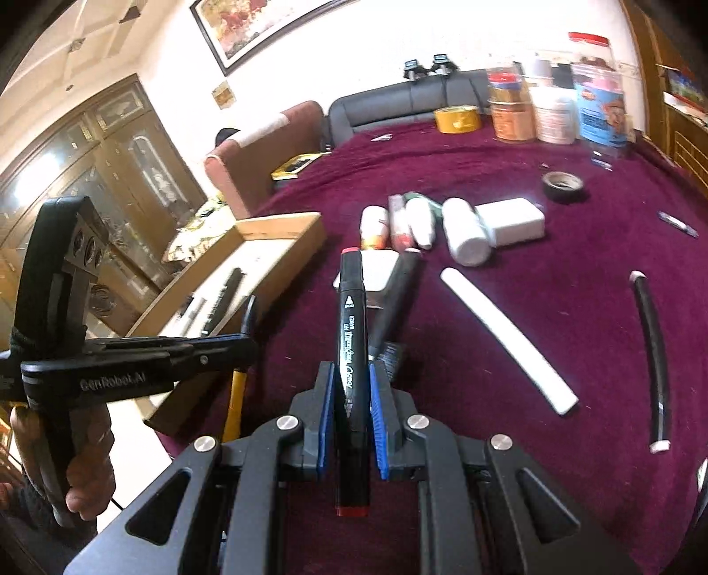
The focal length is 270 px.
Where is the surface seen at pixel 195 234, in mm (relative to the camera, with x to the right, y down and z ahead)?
(-1289, -518, 1931)

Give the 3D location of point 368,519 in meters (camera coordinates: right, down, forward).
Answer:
(0.009, 0.128, 0.118)

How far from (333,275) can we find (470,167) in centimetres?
28.2

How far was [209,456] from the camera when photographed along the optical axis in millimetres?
59

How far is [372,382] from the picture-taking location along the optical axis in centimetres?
10.8

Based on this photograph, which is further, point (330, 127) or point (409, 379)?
point (330, 127)

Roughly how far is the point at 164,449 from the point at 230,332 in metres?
0.142

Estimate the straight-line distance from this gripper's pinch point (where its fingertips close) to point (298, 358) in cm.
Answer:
10.9

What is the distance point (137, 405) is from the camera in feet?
0.605

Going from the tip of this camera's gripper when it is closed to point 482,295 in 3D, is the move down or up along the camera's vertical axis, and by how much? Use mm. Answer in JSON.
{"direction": "up", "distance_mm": 38}

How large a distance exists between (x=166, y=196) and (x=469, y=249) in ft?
11.488

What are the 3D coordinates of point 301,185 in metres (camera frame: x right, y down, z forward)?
(-0.109, -0.239, 0.540)

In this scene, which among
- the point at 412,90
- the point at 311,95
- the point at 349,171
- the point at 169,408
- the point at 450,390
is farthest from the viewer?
the point at 311,95

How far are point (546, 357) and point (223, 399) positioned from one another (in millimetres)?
262

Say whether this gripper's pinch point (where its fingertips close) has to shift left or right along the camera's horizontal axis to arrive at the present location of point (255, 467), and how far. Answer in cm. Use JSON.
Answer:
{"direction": "left", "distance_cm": 2.6}

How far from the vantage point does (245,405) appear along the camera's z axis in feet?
0.679

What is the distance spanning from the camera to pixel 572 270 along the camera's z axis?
0.585ft

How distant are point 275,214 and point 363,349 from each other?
419 millimetres

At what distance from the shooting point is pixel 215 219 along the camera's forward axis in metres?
1.801

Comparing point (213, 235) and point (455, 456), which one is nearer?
point (455, 456)

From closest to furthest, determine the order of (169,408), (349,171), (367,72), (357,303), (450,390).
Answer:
1. (357,303)
2. (450,390)
3. (169,408)
4. (349,171)
5. (367,72)

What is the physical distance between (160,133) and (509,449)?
3820 mm

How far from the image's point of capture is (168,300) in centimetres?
35.3

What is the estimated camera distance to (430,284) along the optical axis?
0.231 m

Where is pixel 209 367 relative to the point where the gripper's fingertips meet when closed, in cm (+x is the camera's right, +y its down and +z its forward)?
(-8.6, 0.5, 1.3)

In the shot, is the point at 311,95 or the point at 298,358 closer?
the point at 298,358

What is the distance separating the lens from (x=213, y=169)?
47.87 inches
